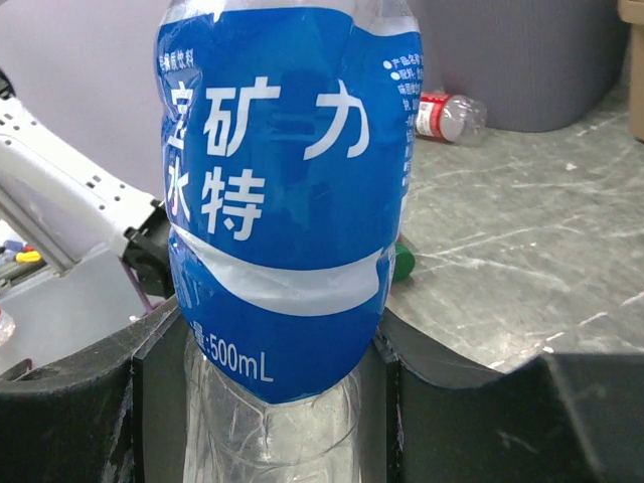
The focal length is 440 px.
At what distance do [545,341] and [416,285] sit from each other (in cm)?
13.5

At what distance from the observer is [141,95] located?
66.0 centimetres

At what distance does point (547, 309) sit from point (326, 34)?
16.14 inches

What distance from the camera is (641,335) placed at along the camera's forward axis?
369 mm

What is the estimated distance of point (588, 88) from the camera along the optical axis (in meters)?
0.57

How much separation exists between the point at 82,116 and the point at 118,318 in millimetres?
316

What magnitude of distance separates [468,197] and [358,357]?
0.50 meters

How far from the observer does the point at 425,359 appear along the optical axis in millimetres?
83

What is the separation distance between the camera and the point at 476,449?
0.05 metres

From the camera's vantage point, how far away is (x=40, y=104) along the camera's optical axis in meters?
0.62

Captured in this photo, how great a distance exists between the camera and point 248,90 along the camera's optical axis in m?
0.07

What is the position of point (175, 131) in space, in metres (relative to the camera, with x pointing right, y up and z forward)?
(-0.027, 0.020, 0.079)

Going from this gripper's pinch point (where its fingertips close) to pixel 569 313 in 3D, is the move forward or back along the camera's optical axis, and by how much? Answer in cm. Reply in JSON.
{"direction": "forward", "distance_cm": 25.3}

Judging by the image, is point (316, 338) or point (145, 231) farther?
point (145, 231)

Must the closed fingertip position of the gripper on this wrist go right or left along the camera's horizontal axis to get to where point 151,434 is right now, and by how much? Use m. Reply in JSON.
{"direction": "left", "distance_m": 0.019}

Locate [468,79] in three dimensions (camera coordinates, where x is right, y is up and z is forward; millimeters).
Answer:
(201, 223, 614)

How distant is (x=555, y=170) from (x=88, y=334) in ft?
2.15

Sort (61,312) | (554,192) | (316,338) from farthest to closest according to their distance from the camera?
(61,312) → (554,192) → (316,338)

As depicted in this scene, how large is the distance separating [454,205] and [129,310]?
46.5 cm

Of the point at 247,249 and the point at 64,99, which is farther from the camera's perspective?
the point at 64,99

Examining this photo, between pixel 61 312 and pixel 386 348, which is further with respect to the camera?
pixel 61 312

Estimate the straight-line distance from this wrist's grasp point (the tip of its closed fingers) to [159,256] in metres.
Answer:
0.33

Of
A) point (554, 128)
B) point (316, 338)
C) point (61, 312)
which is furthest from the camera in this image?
point (61, 312)

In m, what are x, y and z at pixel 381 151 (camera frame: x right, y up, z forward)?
(0.010, 0.016, 0.078)

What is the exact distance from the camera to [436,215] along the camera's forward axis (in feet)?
1.80

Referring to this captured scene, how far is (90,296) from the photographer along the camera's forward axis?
26.27 inches

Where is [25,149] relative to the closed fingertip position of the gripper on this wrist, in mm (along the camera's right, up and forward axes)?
(-282, 110, 267)
